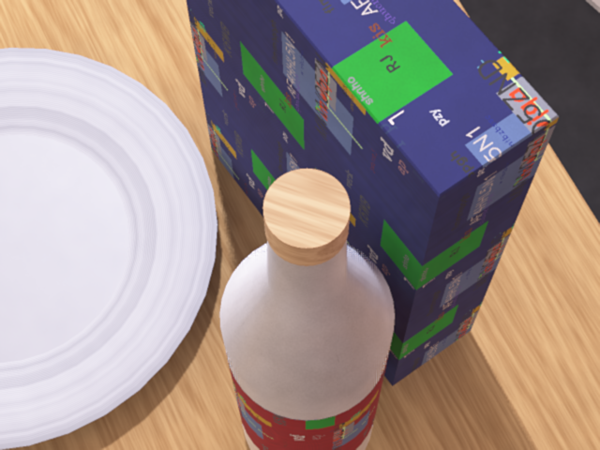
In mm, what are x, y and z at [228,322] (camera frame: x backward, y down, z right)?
(-499, 41, -31)

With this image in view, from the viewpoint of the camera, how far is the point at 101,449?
2.212 feet

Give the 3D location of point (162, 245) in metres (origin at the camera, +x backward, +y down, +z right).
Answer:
(-0.712, 0.012, -0.083)

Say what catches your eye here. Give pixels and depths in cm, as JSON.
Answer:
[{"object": "box", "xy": [385, 135], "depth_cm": 45.1}]

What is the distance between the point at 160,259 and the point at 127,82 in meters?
0.12

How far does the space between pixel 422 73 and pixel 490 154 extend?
0.04m

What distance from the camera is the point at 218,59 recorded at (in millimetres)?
603

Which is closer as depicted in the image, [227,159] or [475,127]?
[475,127]

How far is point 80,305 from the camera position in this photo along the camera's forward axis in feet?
2.31

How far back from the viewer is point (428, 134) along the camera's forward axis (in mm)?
449

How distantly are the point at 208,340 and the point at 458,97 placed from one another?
11.63 inches

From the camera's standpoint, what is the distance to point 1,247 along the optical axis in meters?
0.72

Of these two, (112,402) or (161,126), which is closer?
(112,402)

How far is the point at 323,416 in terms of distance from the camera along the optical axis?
1.722ft

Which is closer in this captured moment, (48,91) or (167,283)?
(167,283)

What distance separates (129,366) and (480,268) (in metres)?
0.22

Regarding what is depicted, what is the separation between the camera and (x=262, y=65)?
542 millimetres

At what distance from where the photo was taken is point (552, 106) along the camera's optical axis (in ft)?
5.39
